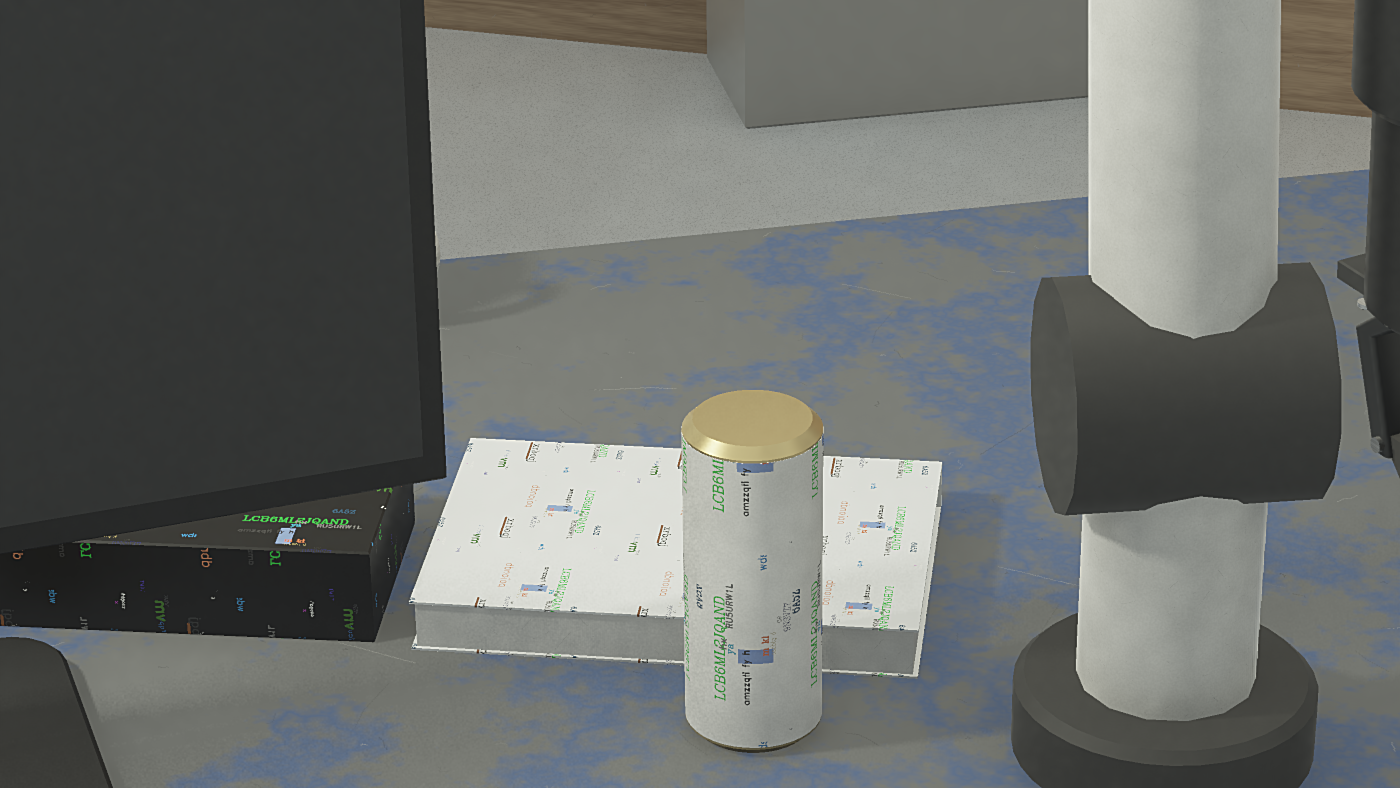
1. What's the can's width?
0.05 metres.
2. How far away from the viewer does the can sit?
1.39 metres.
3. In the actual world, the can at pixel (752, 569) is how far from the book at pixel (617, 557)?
0.14 metres.
